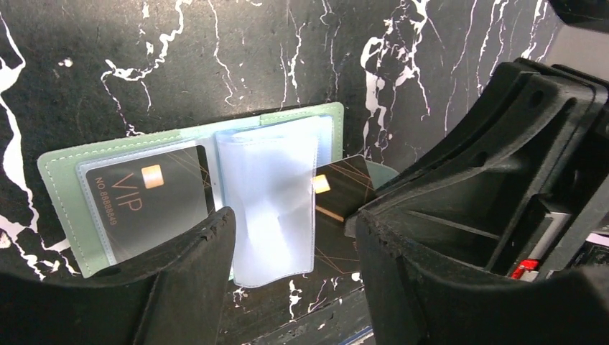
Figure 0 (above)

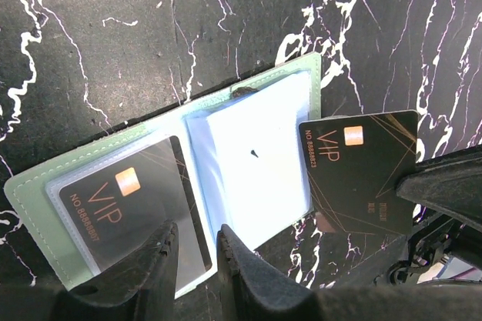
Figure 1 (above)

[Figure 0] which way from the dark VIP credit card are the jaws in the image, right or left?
right
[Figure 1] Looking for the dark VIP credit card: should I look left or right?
right
